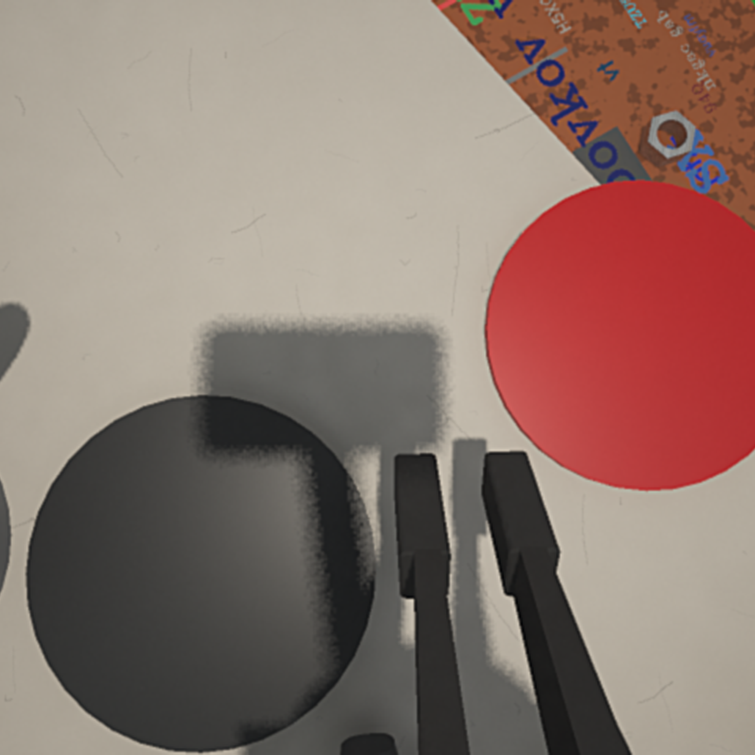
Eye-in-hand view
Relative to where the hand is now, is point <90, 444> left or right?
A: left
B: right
A
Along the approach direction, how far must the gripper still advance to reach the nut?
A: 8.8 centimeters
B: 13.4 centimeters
A
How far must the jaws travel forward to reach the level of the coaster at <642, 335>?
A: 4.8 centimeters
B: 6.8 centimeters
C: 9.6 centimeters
A
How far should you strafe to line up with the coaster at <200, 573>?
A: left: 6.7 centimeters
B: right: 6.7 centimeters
A
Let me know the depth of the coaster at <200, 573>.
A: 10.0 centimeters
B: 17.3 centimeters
B
